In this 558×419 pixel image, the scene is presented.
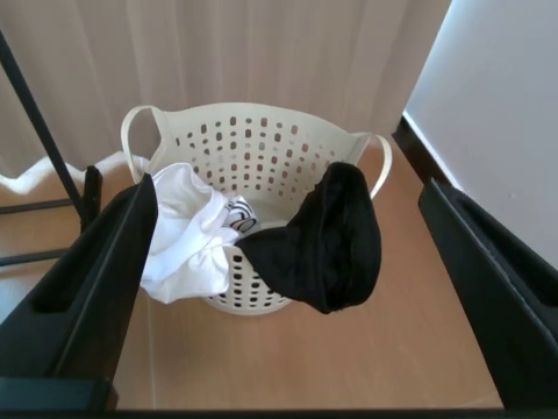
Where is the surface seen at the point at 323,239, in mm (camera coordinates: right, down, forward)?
(65, 43, 554)

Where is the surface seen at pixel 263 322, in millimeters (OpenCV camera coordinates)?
(-35, 254, 847)

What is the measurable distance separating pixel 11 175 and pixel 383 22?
104.7 centimetres

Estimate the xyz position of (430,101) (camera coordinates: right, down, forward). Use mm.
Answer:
(429, -304, 1085)

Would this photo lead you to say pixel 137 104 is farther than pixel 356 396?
Yes

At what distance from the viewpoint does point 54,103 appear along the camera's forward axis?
2.858 feet

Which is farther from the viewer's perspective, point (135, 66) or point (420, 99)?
point (420, 99)

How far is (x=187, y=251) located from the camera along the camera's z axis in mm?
526

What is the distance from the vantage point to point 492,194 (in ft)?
3.04

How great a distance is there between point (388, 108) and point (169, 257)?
0.89 m

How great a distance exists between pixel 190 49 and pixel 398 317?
2.604 ft

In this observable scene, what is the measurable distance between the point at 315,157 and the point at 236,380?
0.50 meters

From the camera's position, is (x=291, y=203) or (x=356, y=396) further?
(x=291, y=203)

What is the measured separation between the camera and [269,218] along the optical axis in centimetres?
98.8

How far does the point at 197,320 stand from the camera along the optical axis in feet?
2.73

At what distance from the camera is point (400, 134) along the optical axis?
48.79 inches

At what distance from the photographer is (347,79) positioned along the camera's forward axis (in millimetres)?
1055

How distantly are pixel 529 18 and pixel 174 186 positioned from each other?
30.29 inches

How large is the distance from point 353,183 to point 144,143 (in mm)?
664

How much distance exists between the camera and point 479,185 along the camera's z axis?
37.96 inches

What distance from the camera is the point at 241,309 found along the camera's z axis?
79.4 cm
